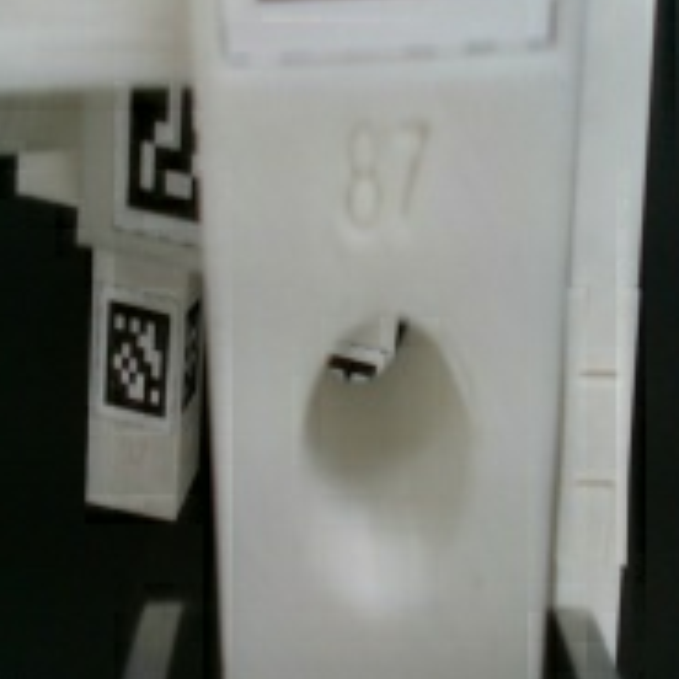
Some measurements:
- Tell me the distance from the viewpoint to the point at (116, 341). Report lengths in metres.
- Depth: 0.189 m.
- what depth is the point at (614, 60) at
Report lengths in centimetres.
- 17.3 cm, roughly.
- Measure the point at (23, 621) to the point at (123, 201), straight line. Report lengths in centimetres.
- Straight line: 16.5 cm.
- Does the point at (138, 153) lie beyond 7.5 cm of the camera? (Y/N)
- Y
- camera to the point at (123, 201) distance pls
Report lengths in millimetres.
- I'd say 114 mm.
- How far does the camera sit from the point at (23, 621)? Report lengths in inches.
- Estimated at 9.1 in.
